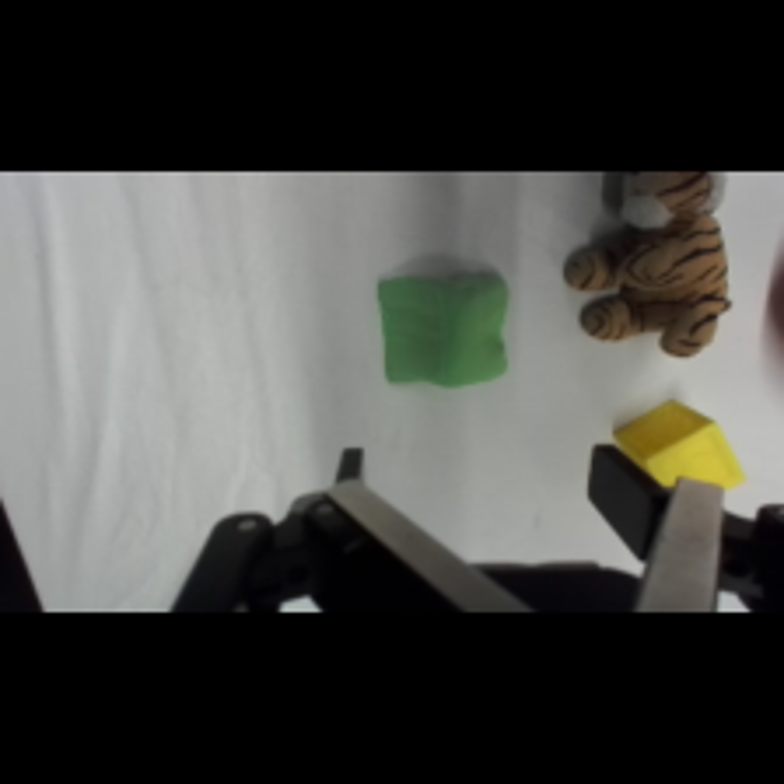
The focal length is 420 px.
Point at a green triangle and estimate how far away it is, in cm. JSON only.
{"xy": [442, 327], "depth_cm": 29.3}
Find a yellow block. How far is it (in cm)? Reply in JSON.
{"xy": [680, 446], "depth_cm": 30.4}
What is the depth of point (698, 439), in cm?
30.2
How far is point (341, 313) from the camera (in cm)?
33.5
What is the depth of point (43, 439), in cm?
37.6
